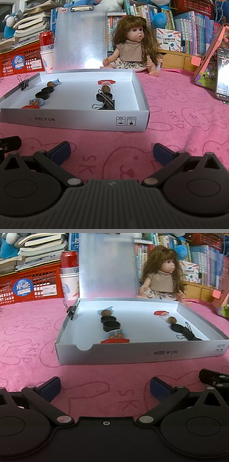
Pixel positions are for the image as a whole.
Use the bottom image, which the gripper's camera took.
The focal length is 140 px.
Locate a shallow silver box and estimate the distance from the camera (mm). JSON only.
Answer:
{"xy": [144, 353], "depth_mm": 184}

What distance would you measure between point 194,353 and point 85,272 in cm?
43.2

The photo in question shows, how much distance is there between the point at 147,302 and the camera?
0.376m

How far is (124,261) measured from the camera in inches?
18.27

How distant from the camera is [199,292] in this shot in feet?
1.843

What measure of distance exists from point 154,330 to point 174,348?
0.101 metres

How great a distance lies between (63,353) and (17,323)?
0.233m

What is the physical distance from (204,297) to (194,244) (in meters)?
0.307

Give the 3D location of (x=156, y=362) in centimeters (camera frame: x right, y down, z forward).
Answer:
(6.1, 2.2, 19.6)

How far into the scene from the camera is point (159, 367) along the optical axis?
189 millimetres

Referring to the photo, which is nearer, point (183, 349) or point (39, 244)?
point (183, 349)

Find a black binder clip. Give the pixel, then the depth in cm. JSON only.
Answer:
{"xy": [188, 335], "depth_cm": 25.6}

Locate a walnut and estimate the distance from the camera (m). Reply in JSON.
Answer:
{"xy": [106, 312], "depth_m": 0.313}

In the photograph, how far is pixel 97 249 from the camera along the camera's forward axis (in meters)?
0.431

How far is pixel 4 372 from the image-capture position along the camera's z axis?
0.158 meters

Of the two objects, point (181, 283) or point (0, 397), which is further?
point (181, 283)

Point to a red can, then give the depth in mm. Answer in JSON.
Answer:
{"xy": [69, 259], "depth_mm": 379}

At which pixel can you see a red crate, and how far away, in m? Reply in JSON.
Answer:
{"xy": [26, 284], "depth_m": 0.458}

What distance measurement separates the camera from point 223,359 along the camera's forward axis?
0.207 m

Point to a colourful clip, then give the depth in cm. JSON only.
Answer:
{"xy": [115, 337], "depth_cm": 23.1}

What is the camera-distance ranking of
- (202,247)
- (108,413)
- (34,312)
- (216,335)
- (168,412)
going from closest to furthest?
(168,412)
(108,413)
(216,335)
(34,312)
(202,247)

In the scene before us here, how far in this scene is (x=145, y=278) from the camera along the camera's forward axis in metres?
0.494

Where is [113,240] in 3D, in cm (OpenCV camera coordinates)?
(0.4, -41.8, 43.4)
